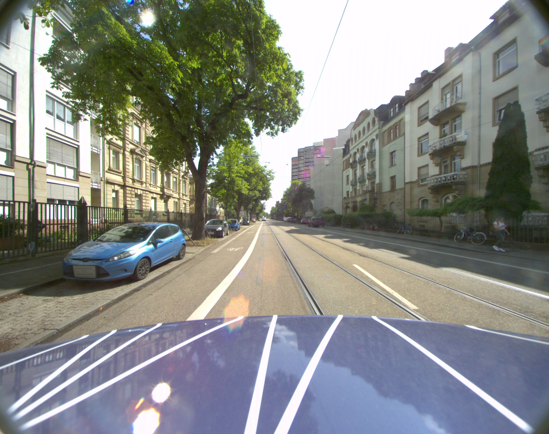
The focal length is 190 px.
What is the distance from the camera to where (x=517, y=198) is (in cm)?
962

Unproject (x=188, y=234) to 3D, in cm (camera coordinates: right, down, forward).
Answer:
(-818, 141, 1819)

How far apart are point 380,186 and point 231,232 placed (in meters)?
23.3

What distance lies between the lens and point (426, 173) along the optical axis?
71.2ft

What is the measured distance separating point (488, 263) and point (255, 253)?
9115 mm

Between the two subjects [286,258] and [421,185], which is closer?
[286,258]

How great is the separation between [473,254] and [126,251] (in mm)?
13672

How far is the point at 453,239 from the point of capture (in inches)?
476

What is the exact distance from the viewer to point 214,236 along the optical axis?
1477 centimetres

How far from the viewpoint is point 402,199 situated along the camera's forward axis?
25138mm

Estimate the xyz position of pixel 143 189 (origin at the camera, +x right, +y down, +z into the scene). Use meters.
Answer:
(-14.96, -3.30, 21.81)

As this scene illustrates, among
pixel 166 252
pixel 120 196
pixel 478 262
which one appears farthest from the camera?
pixel 120 196

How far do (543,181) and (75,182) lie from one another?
31.3 m

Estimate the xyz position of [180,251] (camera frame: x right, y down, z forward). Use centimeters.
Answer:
(-368, 125, 746)

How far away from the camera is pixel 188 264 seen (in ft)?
24.5

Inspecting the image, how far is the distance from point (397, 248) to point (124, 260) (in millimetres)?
11760

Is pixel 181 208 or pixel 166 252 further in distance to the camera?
pixel 181 208

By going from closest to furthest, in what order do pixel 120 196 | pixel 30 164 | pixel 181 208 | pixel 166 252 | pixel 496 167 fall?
pixel 166 252
pixel 496 167
pixel 30 164
pixel 120 196
pixel 181 208

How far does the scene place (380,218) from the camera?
22.6 meters

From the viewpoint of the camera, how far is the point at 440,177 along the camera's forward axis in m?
18.1

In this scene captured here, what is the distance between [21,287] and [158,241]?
296cm

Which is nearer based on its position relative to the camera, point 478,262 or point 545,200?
point 478,262

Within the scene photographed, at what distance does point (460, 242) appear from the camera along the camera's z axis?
11.6m
